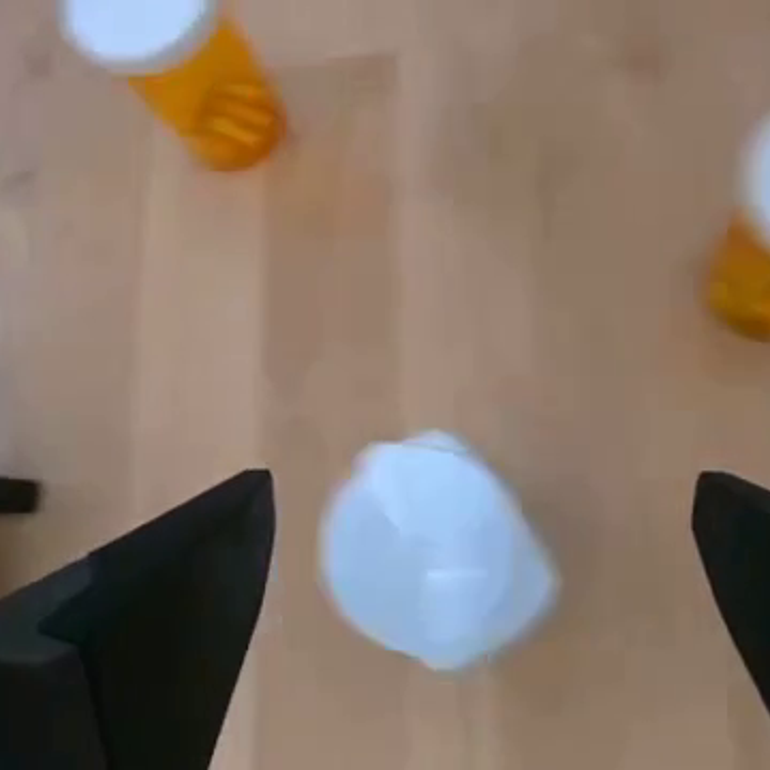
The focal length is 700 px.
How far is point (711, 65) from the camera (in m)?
0.226
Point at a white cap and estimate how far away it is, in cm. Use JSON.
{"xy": [435, 550], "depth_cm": 12.8}
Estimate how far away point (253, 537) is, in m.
0.095
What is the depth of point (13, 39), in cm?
28.2
